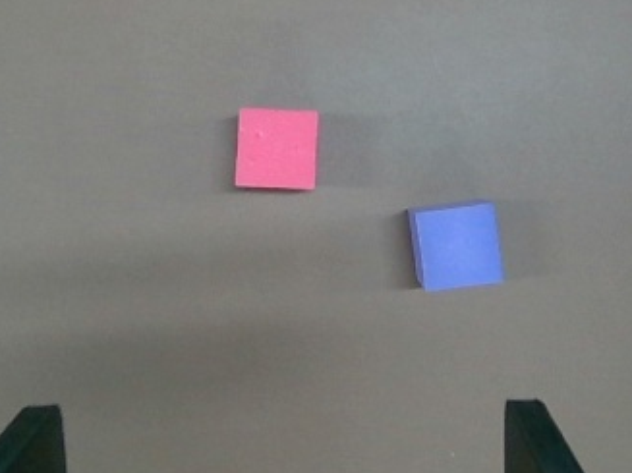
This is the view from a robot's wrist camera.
[request] Distance, the purple cube seen at [455, 246] to the red block seen at [277, 151]? I need it in metres. No need to be exact.
[reply] 0.15
[request] To grasp the red block, what opening width is needed? I need it in metres. No need to be exact.
[reply] 0.06
[request] Looking at this photo, what's the depth of the red block? I need it in metres. No need to be exact.
[reply] 0.56
